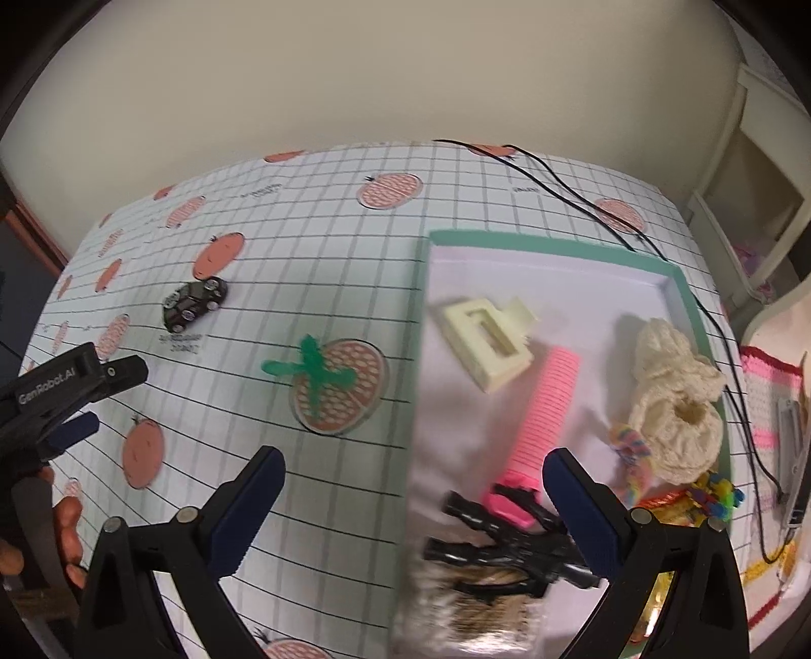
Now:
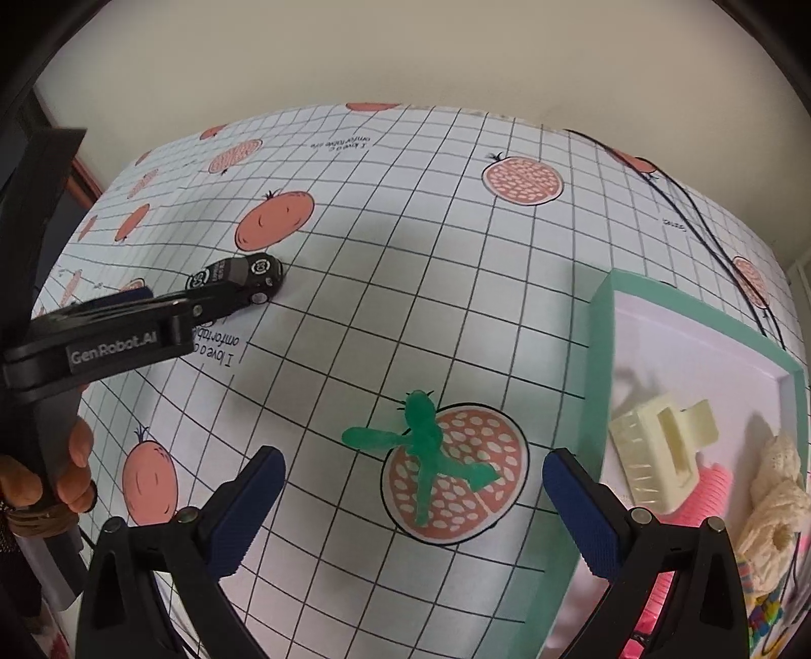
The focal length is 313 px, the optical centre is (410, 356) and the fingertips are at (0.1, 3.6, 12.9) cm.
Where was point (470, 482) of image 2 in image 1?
[346, 387]
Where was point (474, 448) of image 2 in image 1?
[347, 366]
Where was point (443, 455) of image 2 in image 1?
[327, 373]
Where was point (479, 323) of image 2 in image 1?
[349, 291]
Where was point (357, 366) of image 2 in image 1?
[273, 333]
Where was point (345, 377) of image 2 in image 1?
[267, 341]
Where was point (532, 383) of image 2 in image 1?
[385, 320]
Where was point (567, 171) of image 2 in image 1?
[427, 174]
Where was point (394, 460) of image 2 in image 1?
[297, 383]
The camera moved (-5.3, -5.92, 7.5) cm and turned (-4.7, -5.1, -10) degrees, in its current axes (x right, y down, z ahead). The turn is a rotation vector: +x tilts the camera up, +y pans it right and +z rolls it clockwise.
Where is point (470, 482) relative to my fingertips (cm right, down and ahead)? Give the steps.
In image 1: (346, 387)
Lens distortion: small
Without the rotation = (346, 387) rotated by (4.7, 5.1, 10) degrees = (373, 352)
Shift in y = 352 - 482 = -130 px
Pixels from centre = 352 - 356 = -4 px
Depth = (focal length * move down - pixels from centre * move ahead) / shift = (313 * (-5.92) - (-4) * 7.5) / (-130) = (-1852.96 - (-30)) / (-130) = -1822.96 / (-130) = 14.0 cm
Right of the camera ~ 2.9 cm
Down from the camera ~ 6.0 cm
Offset = (right, down, depth) - fingertips = (2.9, 6.0, 14.0) - (0.1, 3.6, 12.9) = (2.8, 2.4, 1.1) cm
Is that point where the fingertips would close? no
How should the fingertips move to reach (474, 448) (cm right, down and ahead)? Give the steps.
In image 1: (347, 366)
Lens distortion: small
Without the rotation = (347, 366) rotated by (4.7, 5.1, 10) degrees = (377, 332)
Shift in y = 332 - 448 = -116 px
Pixels from centre = 332 - 356 = -24 px
Depth = (focal length * move down - pixels from centre * move ahead) / shift = (313 * (-5.92) - (-24) * 7.5) / (-116) = (-1852.96 - (-180)) / (-116) = -1672.96 / (-116) = 14.4 cm
Right of the camera ~ 3.1 cm
Down from the camera ~ 4.4 cm
Offset = (right, down, depth) - fingertips = (3.1, 4.4, 14.4) - (0.1, 3.6, 12.9) = (3.0, 0.8, 1.5) cm
Is that point where the fingertips would close? maybe
